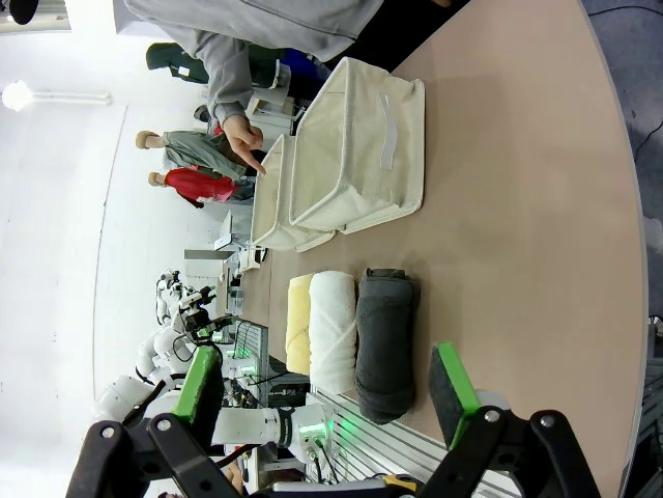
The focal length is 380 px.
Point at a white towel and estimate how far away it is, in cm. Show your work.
Pixel: (333, 326)
Endpoints: (332, 271), (332, 392)
Size in the image = 392 − 271 = 121 px
Physical size ≈ 21.3 cm
Depth = focal length × physical size ÷ size in the image = 380 × 21.3 ÷ 121 = 66.9 cm
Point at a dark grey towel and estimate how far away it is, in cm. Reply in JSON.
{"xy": [383, 374], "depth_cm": 47.0}
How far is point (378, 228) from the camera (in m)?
0.647
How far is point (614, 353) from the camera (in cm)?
24.0
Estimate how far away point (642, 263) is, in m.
0.227
